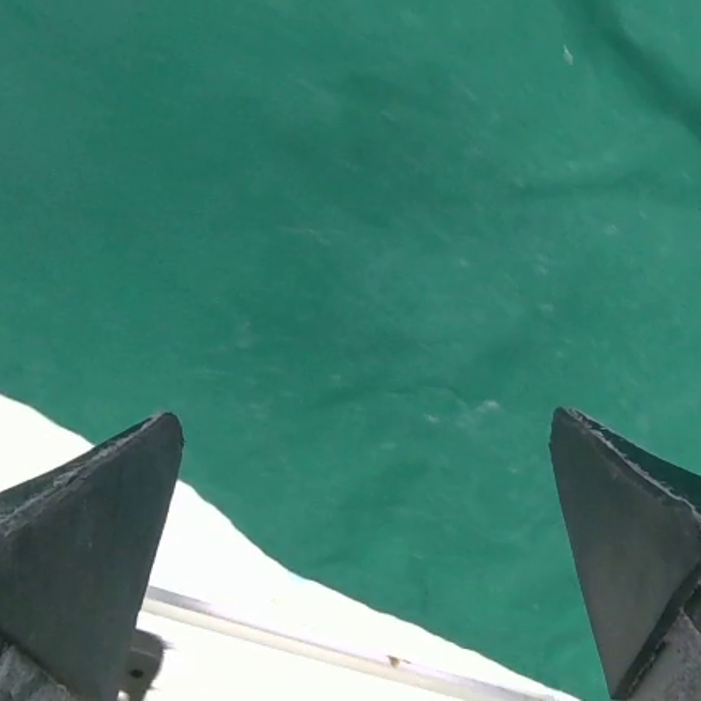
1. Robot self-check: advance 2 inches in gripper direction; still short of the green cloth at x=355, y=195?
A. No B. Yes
B. Yes
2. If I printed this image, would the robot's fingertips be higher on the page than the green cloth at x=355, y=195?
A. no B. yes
A. no
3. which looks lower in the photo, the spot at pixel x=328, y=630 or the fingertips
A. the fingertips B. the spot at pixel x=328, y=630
B. the spot at pixel x=328, y=630
